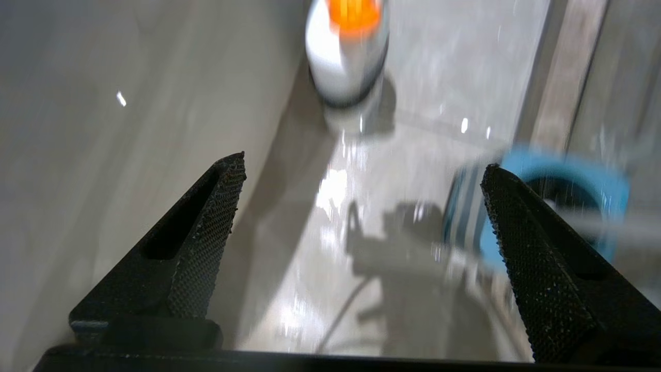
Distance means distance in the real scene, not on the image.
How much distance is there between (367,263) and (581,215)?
24.9cm

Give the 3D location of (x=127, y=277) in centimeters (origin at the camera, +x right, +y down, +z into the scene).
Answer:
(-4.2, 1.9, 6.7)

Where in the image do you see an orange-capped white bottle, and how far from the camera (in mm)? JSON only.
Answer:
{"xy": [347, 47], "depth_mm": 244}

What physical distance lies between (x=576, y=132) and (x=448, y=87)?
16.0 centimetres

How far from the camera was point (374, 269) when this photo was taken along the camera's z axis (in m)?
0.446

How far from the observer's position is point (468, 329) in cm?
43.0

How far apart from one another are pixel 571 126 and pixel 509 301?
0.217 m

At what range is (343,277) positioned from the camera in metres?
0.449

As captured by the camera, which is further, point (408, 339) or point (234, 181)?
point (408, 339)

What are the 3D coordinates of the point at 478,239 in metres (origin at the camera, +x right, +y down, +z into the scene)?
(0.124, 0.046, 0.280)

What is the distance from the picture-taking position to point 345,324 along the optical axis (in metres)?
0.444

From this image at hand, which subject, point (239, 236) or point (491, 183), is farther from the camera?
point (239, 236)

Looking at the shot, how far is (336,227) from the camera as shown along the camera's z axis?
1.491 ft

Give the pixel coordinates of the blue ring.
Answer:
(568,206)

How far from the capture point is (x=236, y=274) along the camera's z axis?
0.463 m

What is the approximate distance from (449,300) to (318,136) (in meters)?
0.281

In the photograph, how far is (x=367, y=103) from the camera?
0.360m

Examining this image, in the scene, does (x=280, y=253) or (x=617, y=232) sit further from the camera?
(x=280, y=253)

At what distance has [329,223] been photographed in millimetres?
456
